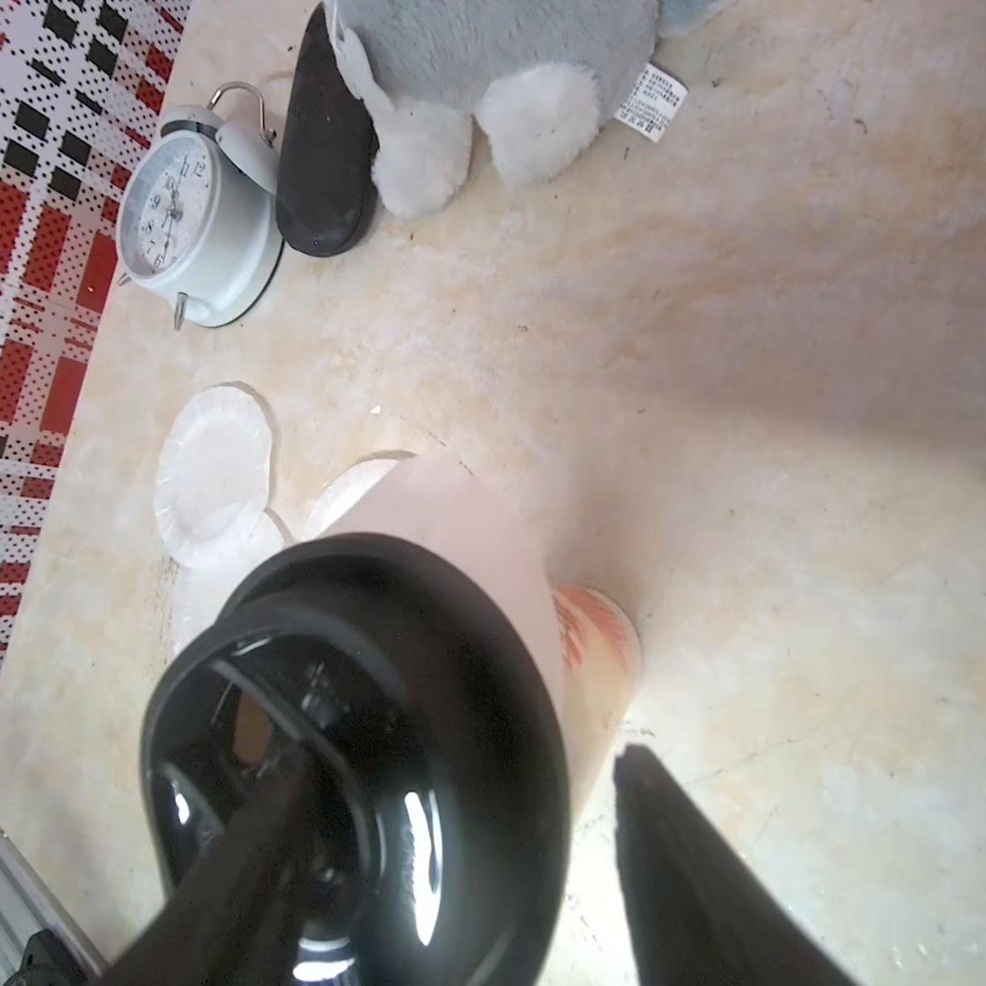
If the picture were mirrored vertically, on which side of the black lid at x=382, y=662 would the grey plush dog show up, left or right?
right
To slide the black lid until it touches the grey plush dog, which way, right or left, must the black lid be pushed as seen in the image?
right
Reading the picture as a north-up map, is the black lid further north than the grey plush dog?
no
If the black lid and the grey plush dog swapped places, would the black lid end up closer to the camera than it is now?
no
